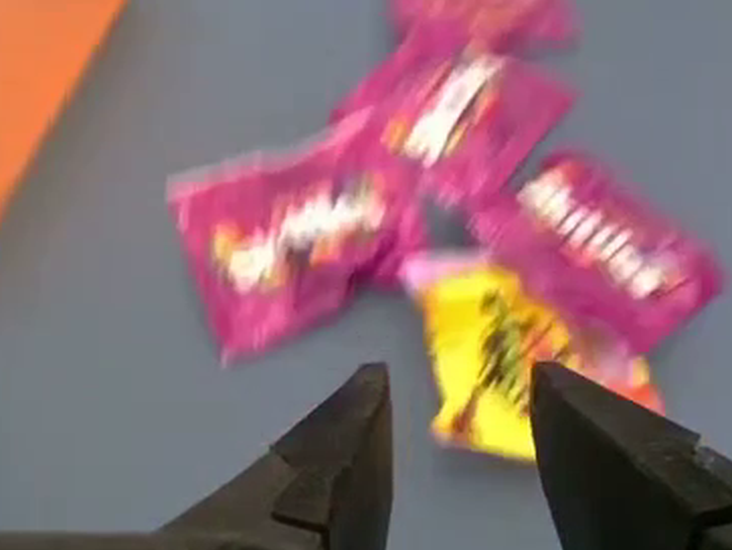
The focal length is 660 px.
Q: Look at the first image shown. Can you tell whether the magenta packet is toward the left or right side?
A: right
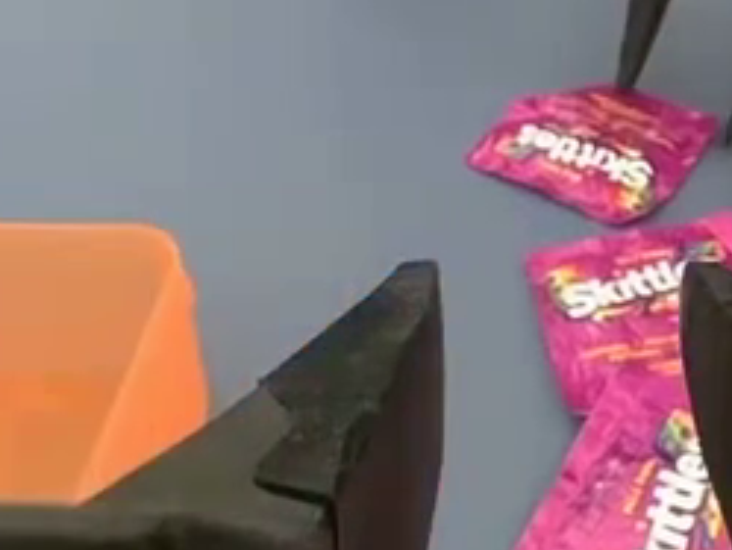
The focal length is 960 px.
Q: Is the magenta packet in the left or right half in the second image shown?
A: right
